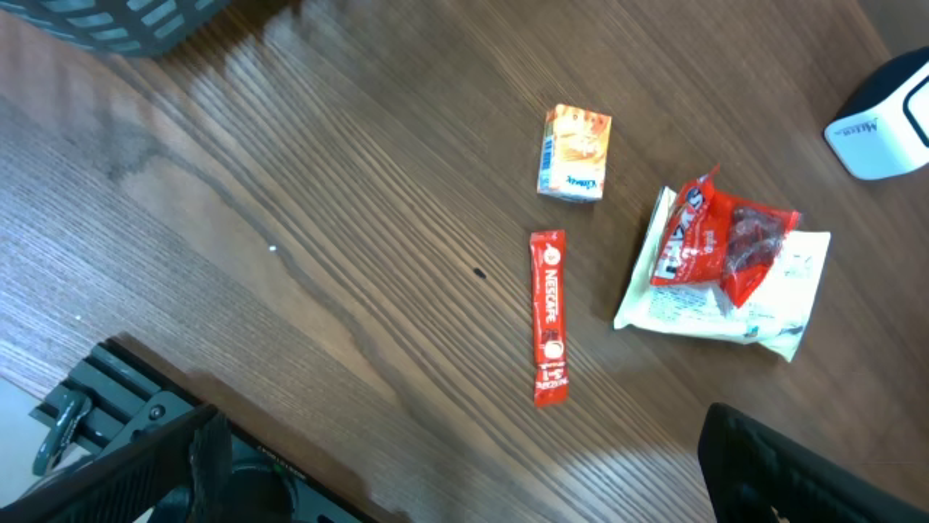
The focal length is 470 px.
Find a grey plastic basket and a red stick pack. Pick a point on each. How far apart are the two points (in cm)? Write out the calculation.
Grey plastic basket: at (134, 28), depth ~ 26.9 cm
Red stick pack: at (546, 241), depth ~ 41.3 cm
Difference across the image ~ 28.7 cm
Depth difference = 41.3 - 26.9 = 14.4 cm
Total distance = sqrt(difference across the image**2 + depth difference**2) = sqrt(28.7**2 + 14.4**2) = 32.1 cm
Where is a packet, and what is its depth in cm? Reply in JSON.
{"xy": [727, 231], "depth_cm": 39.5}
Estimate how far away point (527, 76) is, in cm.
41.2
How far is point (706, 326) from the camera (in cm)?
44.0
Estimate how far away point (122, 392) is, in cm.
31.7
